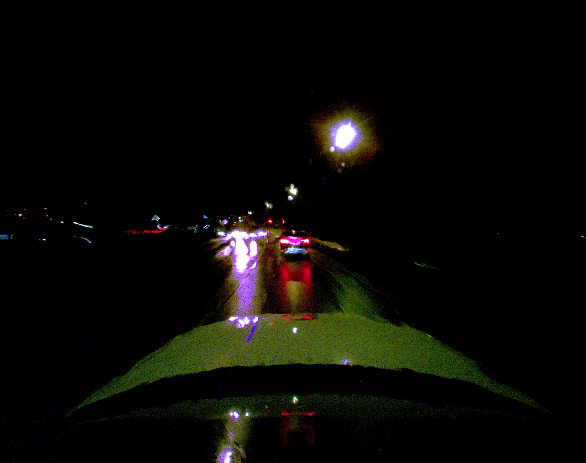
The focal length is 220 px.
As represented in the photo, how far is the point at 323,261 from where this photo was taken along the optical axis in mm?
10811

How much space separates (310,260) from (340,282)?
5.07 metres

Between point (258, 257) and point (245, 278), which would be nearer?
point (245, 278)

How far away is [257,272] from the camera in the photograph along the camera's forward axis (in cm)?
843

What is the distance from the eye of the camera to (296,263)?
36.9ft

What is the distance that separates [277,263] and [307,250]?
6.96ft

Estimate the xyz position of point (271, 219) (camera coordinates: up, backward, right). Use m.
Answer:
(1.42, -30.49, -3.52)

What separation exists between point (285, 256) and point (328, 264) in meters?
2.71

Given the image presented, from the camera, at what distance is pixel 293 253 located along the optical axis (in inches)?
454

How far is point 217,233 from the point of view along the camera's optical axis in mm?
53075

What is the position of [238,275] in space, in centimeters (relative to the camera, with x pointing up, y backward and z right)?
(-158, -764, -204)

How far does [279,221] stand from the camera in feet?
100

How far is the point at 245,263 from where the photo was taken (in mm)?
10458

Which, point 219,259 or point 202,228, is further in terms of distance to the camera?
point 202,228

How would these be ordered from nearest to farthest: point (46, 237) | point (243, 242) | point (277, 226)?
point (46, 237), point (277, 226), point (243, 242)

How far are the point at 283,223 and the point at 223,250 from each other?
488 inches

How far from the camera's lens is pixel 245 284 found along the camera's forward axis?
6.62m

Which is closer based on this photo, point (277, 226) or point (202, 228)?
point (277, 226)

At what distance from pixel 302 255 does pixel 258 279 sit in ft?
15.2

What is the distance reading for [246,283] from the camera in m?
6.62

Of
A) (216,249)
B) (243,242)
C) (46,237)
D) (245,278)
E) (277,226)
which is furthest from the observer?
(243,242)

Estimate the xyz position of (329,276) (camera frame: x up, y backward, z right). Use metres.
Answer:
(-1.52, -7.32, 1.09)

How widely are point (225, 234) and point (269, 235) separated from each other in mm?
7134
